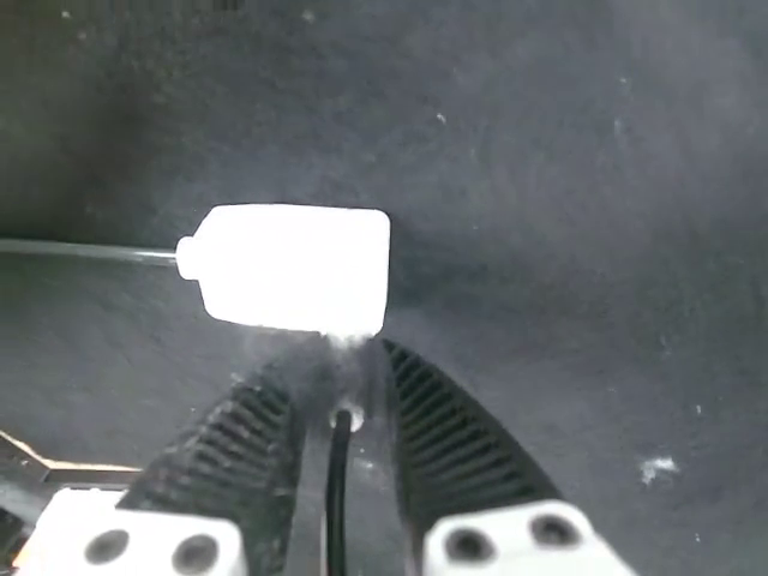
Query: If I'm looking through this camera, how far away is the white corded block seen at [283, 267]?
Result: Estimated at 13.1 centimetres.
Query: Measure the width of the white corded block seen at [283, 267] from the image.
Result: Close to 3.2 centimetres.
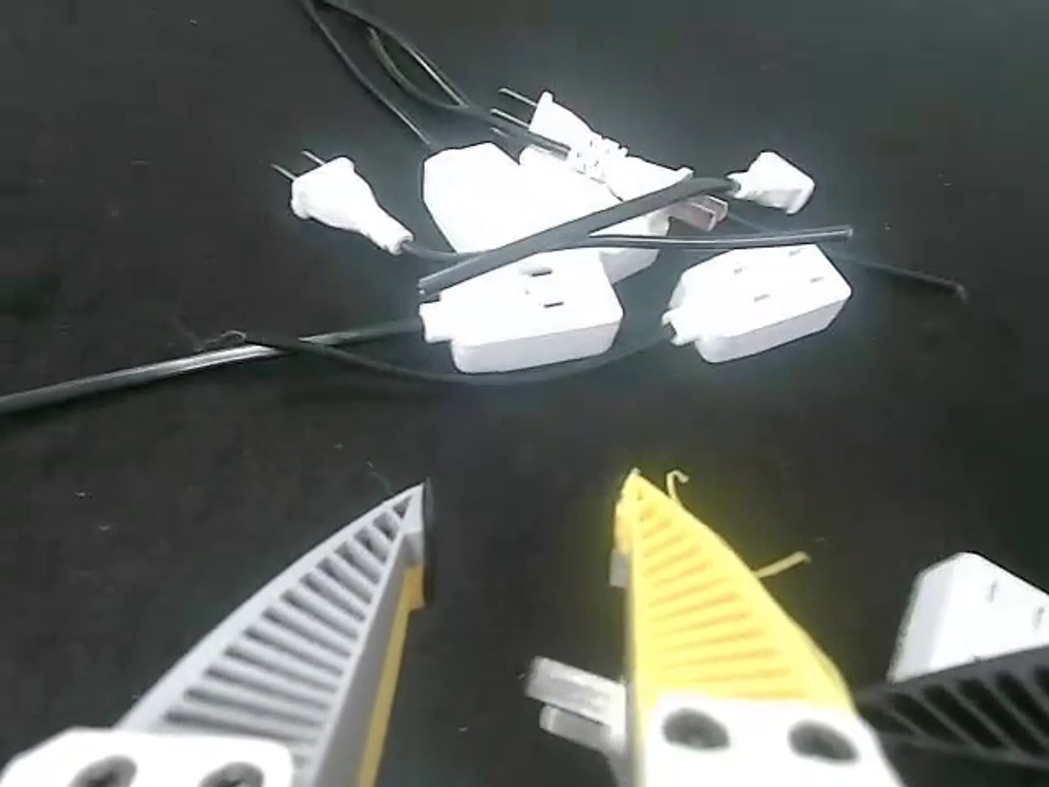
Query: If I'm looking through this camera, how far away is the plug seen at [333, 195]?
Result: Estimated at 23.3 centimetres.
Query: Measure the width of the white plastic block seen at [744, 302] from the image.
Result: Close to 3.2 centimetres.
